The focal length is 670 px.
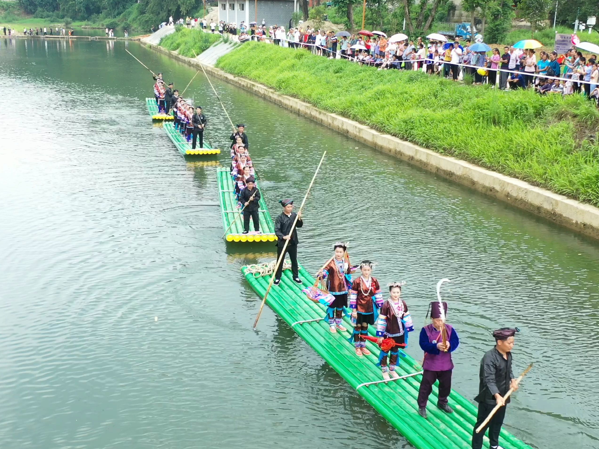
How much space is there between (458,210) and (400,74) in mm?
13041

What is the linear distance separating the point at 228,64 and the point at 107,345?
40251 mm

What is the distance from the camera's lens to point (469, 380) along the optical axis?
9.78m

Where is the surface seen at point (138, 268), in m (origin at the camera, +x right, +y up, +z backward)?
(-3.26, -0.88, -13.52)

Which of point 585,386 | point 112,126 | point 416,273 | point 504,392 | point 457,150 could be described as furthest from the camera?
point 112,126

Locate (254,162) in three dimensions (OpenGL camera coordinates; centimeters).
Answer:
(-152, 209, -2260)

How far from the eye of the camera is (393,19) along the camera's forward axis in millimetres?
46779

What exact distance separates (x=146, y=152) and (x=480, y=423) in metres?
18.9

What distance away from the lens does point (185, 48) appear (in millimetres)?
63751

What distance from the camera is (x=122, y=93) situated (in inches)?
1583

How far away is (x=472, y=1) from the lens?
31.1 m

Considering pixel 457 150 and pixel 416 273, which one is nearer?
pixel 416 273

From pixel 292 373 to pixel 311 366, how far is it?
340 mm

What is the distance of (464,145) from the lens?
21228 millimetres

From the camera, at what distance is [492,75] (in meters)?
25.1

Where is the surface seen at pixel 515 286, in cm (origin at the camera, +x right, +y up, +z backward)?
(415, -119, -1306)

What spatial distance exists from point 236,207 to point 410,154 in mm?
8343

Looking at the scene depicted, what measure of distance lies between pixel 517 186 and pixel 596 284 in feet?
17.7

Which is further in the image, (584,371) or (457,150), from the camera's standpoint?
(457,150)

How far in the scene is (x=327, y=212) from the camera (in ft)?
56.4

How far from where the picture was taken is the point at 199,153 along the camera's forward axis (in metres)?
23.3

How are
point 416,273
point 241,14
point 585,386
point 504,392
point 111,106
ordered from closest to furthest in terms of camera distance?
point 504,392 → point 585,386 → point 416,273 → point 111,106 → point 241,14
